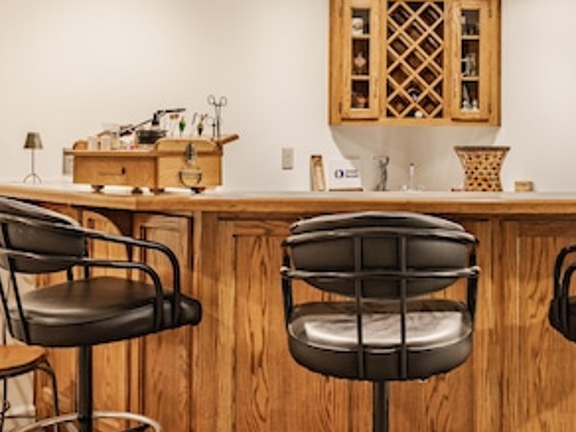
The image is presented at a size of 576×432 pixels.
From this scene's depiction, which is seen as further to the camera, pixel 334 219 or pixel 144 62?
pixel 144 62

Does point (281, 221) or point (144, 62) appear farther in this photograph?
point (144, 62)

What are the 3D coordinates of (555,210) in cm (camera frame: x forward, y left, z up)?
(229, -82, 2)

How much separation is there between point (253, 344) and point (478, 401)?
75cm

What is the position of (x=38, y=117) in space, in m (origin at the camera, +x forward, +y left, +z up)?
(3.59, 1.13, 0.46)

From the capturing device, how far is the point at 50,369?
120 inches

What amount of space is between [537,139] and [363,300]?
2964mm

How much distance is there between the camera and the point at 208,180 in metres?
2.60

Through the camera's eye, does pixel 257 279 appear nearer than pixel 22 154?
Yes

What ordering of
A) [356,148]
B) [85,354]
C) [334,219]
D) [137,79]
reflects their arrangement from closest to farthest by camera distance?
[334,219] < [85,354] < [137,79] < [356,148]

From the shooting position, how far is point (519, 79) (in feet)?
15.0

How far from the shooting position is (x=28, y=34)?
3.52 meters

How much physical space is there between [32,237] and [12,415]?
1567 millimetres

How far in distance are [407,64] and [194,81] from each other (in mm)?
1436

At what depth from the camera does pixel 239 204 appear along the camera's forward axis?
237cm

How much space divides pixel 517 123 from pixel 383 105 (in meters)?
0.84

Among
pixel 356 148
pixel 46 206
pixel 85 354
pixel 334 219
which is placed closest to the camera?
pixel 334 219

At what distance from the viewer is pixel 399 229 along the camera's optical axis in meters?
1.80

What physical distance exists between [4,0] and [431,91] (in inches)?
99.9

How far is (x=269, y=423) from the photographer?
257cm

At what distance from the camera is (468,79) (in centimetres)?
473

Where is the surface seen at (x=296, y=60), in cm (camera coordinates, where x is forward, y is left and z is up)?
(466, -6, 96)

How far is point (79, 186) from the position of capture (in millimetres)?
3162
